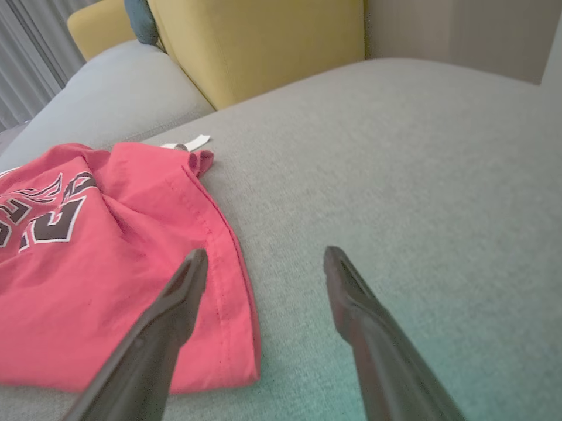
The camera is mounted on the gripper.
| pixel (244, 387) or pixel (70, 247) nearer camera | pixel (244, 387) |
| pixel (348, 76) distance from lens | 41 centimeters |
| true distance pixel (509, 264) to pixel (249, 346) | 14 centimeters |
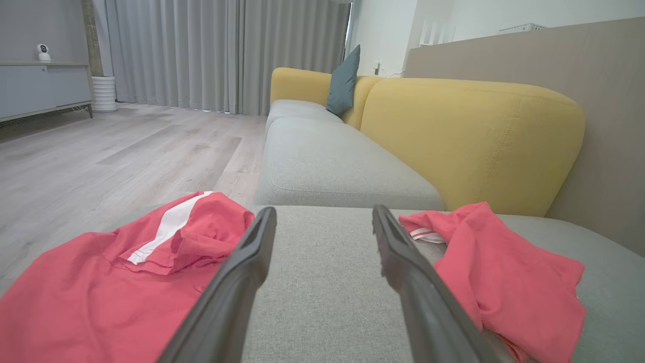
| pixel (519, 197) or pixel (175, 111) nearer camera | pixel (519, 197) |
| pixel (52, 161) distance from lens | 134 centimeters |
| true distance pixel (594, 155) to pixel (95, 23) | 407 centimeters |
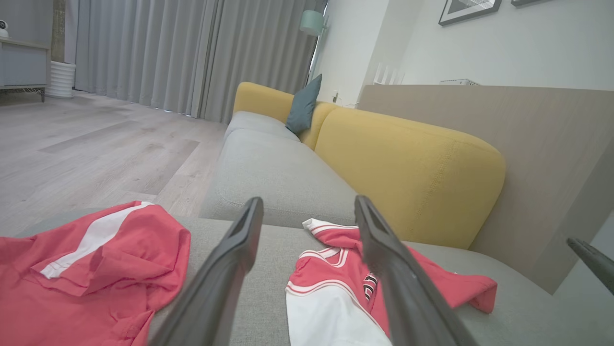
| pixel (63, 48) or pixel (93, 79) nearer camera | pixel (63, 48) |
| pixel (103, 278) distance from lens | 22 centimeters |
| true distance pixel (63, 48) to pixel (356, 254) | 363 centimeters |
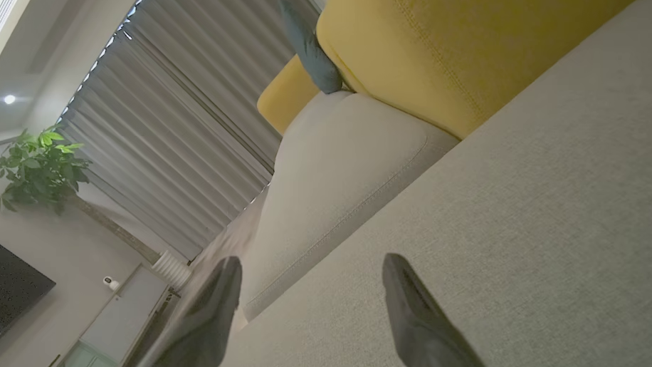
| pixel (420, 154) or pixel (250, 180) nearer camera | pixel (420, 154) |
| pixel (93, 122) distance from lens | 374 centimeters |
| true distance pixel (420, 154) to pixel (120, 224) | 392 centimeters |
